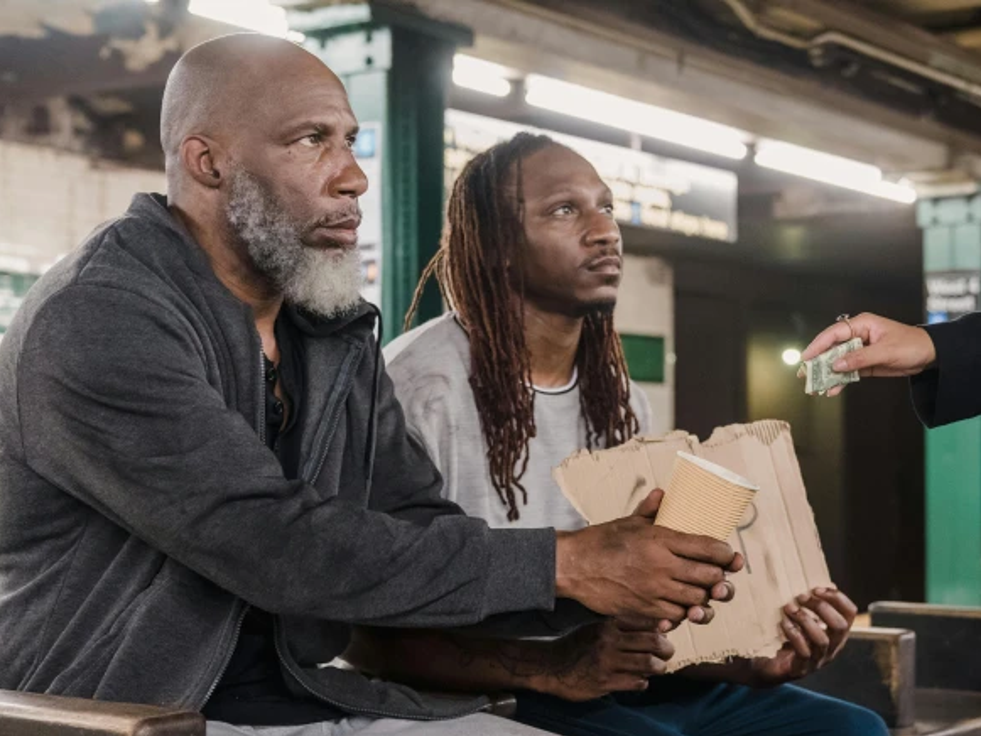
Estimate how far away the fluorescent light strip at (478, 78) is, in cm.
673.4
